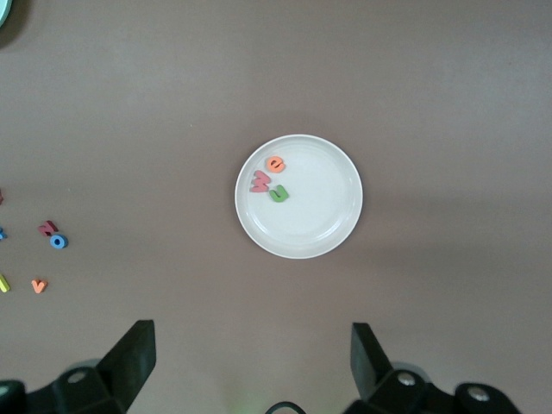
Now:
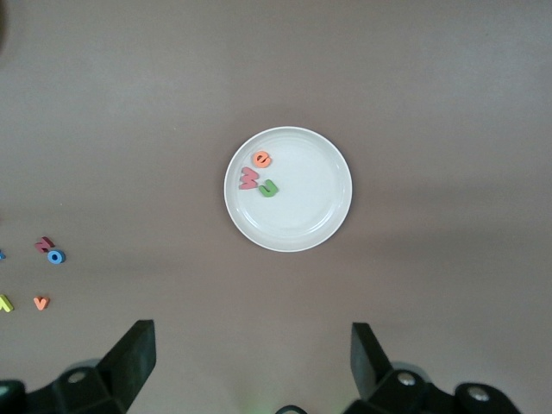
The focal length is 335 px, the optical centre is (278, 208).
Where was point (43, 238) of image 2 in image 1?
[47, 222]
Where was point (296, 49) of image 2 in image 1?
[321, 58]
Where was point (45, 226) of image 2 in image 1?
[50, 210]
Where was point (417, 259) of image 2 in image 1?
[419, 276]
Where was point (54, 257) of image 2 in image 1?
[57, 242]
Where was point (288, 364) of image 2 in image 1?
[281, 367]
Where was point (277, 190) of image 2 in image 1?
[287, 196]
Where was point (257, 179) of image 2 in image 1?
[268, 184]
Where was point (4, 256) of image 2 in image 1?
[6, 236]
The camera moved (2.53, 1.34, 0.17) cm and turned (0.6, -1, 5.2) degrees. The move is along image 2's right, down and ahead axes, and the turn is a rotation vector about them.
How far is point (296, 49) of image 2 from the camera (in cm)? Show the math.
Match in image 1: (321, 58)
Lens distortion: small
Without the rotation = (321, 58) rotated by (-0.6, 1, -5.2) degrees = (313, 58)
Shift in x = 313 − 296 = 17 px
Pixels from centre = 313 − 278 = 35 px
Depth = (focal length × move right − pixels from centre × move ahead) ÷ shift = (335 × 2.53 − 35 × 0.17) ÷ 17 = (847.55 − 5.95) ÷ 17 = 841.6 ÷ 17 = 49.5 cm
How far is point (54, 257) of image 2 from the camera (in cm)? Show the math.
Match in image 1: (57, 242)
Lens distortion: small
Without the rotation = (57, 242) rotated by (-0.6, 1, -5.2) degrees = (69, 265)
Shift in x = 69 − 54 = 15 px
Pixels from centre = 69 − 278 = -209 px
Depth = (focal length × move right − pixels from centre × move ahead) ÷ shift = (335 × 2.53 − (-209) × 0.17) ÷ 15 = (847.55 − (-35.53)) ÷ 15 = 883.08 ÷ 15 = 58.9 cm
